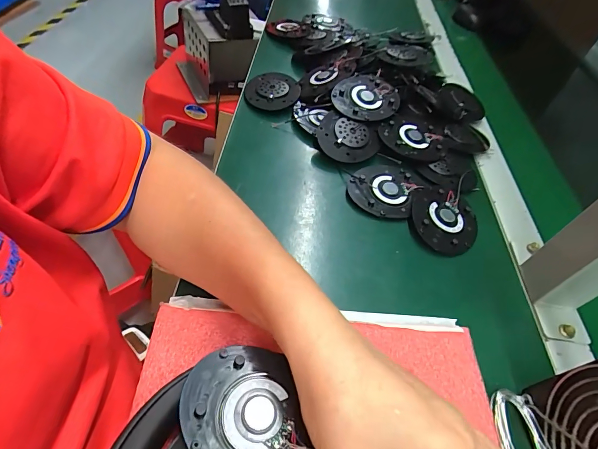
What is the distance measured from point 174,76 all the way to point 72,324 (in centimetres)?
85.9

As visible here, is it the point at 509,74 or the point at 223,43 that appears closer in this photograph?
the point at 223,43

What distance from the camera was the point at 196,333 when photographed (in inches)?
9.63

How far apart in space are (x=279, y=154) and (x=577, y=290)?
29.7 centimetres

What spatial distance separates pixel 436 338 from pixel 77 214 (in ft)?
0.879

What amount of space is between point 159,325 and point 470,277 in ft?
0.872

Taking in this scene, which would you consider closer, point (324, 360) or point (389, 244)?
point (324, 360)

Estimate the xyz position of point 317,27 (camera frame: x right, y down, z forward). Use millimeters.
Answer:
(30, -315, 566)

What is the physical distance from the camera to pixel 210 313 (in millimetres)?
255

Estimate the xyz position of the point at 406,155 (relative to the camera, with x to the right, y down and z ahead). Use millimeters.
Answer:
(120, -77, 395)

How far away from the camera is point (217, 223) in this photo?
0.231 metres

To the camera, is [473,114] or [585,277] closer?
[585,277]

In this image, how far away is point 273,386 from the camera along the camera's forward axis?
0.662 ft

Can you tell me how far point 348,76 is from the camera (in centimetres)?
44.2

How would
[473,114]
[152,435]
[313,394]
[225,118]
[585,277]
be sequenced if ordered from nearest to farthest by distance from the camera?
[313,394] → [152,435] → [585,277] → [473,114] → [225,118]

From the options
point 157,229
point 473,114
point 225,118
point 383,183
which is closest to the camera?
point 157,229

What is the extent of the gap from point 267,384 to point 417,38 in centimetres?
60.9

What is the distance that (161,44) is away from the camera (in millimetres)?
1522

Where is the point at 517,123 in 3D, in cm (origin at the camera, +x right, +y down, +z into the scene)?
(63.9, -29.5, 103.3)

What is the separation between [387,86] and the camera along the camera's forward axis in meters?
0.428

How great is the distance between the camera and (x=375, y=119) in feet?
1.336

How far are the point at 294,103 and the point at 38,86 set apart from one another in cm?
27.8

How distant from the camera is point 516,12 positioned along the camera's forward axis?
816mm
